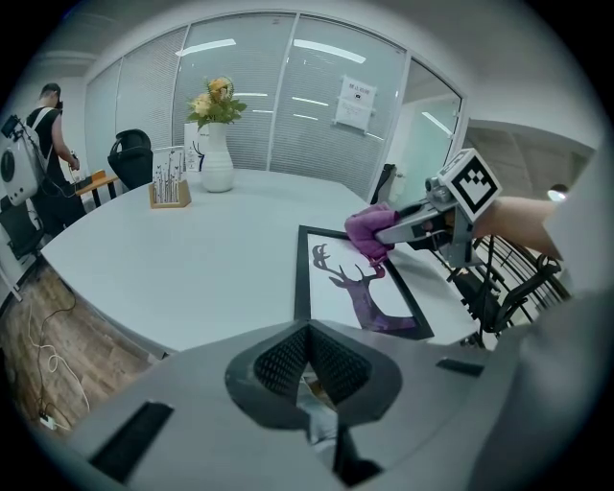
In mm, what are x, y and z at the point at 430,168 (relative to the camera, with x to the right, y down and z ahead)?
(1679, -1085, 1480)

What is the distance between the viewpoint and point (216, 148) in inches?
12.71

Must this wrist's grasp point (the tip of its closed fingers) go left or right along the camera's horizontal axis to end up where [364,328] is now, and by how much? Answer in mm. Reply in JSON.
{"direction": "right", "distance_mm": 46}

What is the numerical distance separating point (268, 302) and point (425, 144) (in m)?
2.685

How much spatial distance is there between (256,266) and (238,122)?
1.518 metres

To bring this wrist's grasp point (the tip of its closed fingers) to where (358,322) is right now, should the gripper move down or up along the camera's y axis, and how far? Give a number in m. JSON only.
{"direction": "down", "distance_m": 0.021}

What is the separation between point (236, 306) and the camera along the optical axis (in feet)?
0.413

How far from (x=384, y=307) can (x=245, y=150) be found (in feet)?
5.073

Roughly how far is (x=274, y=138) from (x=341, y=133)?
617 millimetres

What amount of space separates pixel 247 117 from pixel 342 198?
1243 millimetres

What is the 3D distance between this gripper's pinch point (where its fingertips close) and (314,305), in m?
0.027

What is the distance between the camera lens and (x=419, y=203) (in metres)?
0.201

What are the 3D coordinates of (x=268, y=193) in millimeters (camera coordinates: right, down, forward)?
(-129, -177, 448)

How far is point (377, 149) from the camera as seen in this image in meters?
1.227

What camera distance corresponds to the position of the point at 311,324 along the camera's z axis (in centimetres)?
10.0

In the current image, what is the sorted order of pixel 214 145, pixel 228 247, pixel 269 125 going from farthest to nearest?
pixel 269 125
pixel 214 145
pixel 228 247

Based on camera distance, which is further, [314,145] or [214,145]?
[314,145]

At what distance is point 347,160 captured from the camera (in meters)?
1.289

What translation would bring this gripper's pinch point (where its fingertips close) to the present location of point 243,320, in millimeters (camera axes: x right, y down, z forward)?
(-66, 13, 6)

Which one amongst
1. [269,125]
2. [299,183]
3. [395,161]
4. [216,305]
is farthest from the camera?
[395,161]

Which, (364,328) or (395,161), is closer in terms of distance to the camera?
(364,328)

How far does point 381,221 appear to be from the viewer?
198mm

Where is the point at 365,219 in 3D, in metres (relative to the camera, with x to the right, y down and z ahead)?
(0.089, -0.044, 0.213)

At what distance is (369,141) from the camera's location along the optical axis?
1.184 metres

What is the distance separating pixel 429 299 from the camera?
173 millimetres

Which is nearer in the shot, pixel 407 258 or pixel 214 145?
pixel 407 258

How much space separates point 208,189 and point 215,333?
0.427m
